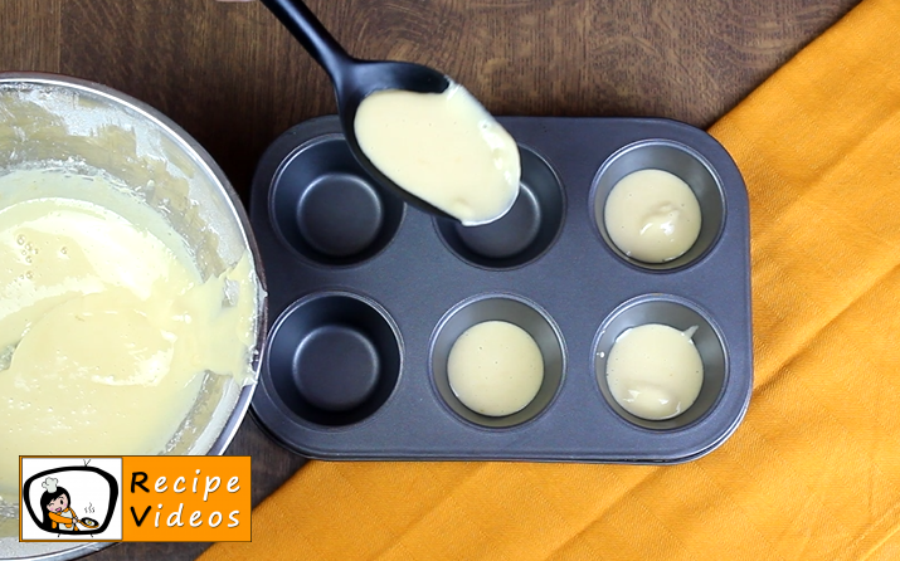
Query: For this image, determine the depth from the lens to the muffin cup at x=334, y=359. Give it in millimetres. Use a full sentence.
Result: The estimated depth of the muffin cup at x=334, y=359 from the camera is 664 millimeters.
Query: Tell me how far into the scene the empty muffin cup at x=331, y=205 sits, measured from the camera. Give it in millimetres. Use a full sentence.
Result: Looking through the camera, the empty muffin cup at x=331, y=205 is about 672 millimeters away.
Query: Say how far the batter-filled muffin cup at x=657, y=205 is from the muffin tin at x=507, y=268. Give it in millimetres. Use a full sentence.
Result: Measured in 3D, the distance from the batter-filled muffin cup at x=657, y=205 to the muffin tin at x=507, y=268 is 93 millimeters.
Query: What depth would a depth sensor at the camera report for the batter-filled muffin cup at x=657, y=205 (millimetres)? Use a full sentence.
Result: The batter-filled muffin cup at x=657, y=205 lies at roughly 666 millimeters from the camera.
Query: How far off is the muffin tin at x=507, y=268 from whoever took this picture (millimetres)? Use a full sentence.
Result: The z-distance from the camera to the muffin tin at x=507, y=268 is 637 millimeters.
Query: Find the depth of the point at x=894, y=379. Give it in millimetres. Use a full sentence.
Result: The point at x=894, y=379 appears at a camera distance of 668 millimeters.
